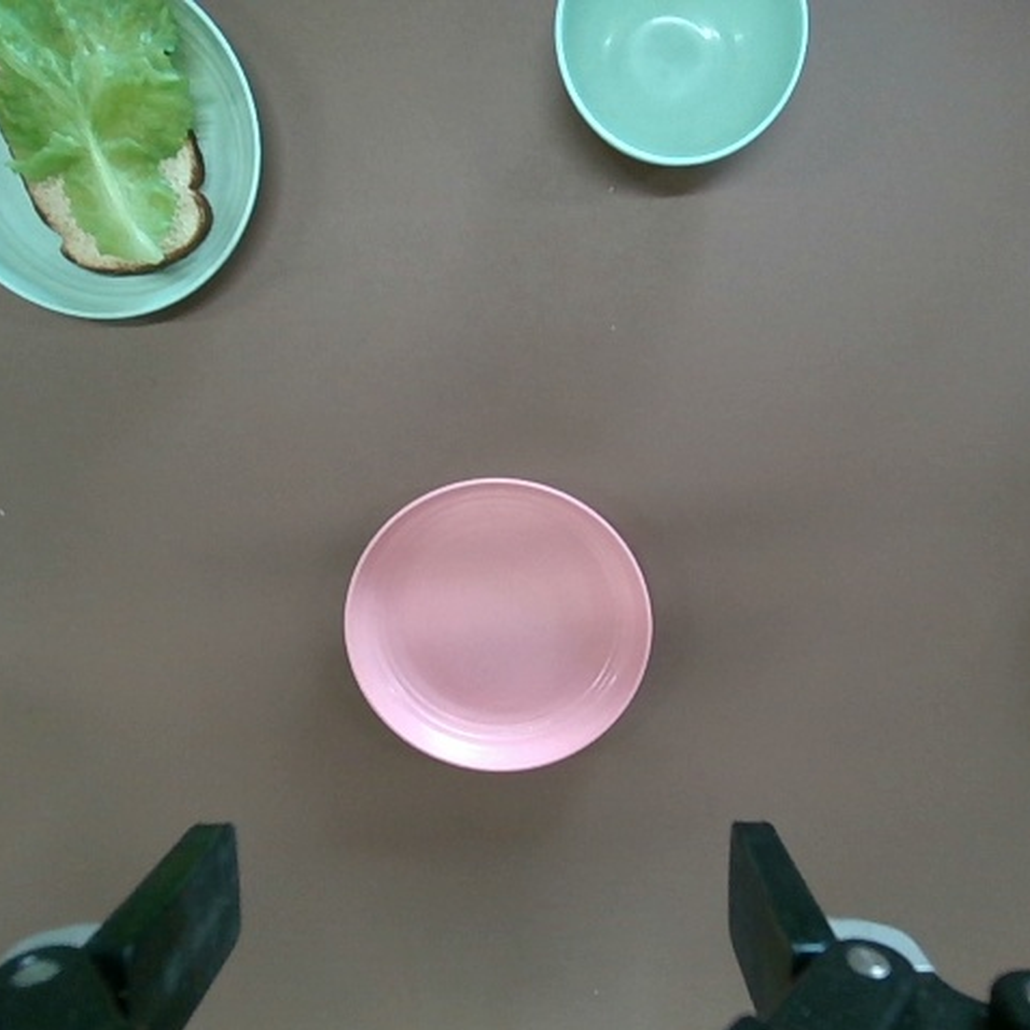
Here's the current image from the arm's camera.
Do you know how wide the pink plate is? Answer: 19.8 centimetres
